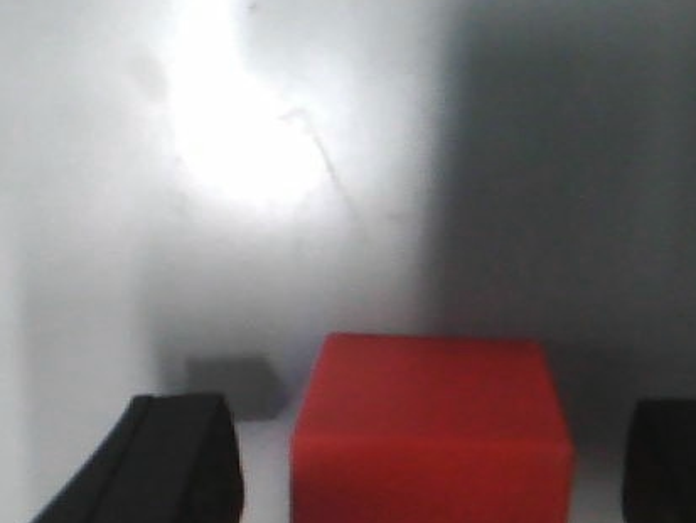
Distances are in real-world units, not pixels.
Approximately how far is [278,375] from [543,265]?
5.1 centimetres

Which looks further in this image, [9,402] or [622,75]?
[9,402]

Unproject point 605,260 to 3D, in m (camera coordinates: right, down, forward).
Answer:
(0.044, 0.000, 0.139)

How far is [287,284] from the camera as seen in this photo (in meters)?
0.149

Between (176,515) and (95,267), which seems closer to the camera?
(176,515)

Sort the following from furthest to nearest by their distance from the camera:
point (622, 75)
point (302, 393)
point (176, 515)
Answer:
1. point (302, 393)
2. point (622, 75)
3. point (176, 515)

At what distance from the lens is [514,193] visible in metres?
0.138

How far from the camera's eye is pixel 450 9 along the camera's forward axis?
0.131 metres

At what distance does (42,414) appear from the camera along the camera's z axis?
0.160 m

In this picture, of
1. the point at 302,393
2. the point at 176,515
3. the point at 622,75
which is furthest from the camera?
the point at 302,393

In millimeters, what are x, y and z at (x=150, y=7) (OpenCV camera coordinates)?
(-32, -41, 138)

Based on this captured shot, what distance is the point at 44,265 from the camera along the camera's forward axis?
15.4 cm

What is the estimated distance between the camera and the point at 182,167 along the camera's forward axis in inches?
5.73

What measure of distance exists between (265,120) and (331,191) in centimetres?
1.6

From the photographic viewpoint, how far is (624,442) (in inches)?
5.74

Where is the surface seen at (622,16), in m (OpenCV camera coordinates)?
(0.043, -0.039, 0.127)

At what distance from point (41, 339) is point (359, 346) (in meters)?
0.060

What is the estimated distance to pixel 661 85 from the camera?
0.130 metres

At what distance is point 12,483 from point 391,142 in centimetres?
9.4

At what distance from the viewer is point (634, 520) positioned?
111 mm

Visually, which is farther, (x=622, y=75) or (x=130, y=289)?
(x=130, y=289)

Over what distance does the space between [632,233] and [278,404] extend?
69 millimetres
